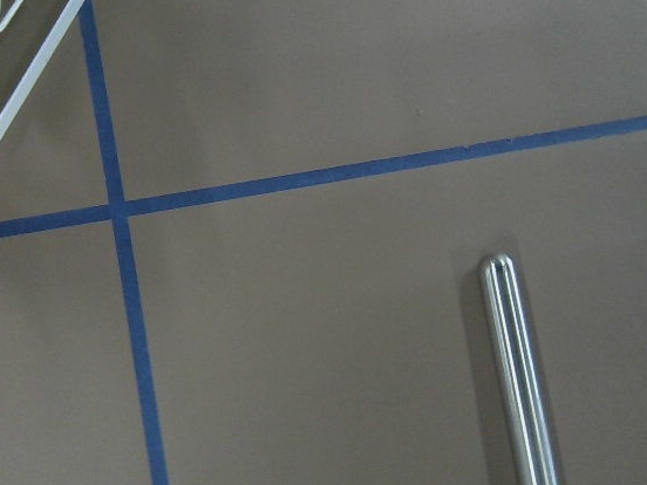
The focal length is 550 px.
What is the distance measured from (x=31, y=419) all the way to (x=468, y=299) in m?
0.291

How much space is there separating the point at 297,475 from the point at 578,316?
0.720ft

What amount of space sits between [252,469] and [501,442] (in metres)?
0.167

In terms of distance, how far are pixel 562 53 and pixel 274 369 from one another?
29.9 cm

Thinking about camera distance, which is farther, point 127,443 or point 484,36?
point 484,36

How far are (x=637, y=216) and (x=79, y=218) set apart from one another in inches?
15.02

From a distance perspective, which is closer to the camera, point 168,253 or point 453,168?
point 168,253

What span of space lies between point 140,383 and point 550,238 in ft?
0.956

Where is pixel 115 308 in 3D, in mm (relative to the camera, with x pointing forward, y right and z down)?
(343, -132, 42)

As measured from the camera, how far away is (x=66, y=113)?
1.126 ft

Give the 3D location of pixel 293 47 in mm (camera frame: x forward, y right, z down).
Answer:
(364, -20, -132)

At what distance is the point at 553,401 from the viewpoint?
380 mm

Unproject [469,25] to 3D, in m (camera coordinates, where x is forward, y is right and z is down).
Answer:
(0.382, 0.102, -0.152)

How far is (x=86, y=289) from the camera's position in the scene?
0.341 m

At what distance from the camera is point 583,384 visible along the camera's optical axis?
1.257ft

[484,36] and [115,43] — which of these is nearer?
[115,43]

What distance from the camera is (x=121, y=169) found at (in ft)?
1.138

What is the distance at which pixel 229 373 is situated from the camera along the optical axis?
35.1 centimetres

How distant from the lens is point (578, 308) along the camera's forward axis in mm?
385

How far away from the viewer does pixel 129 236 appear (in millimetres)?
346

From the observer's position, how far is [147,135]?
1.147ft
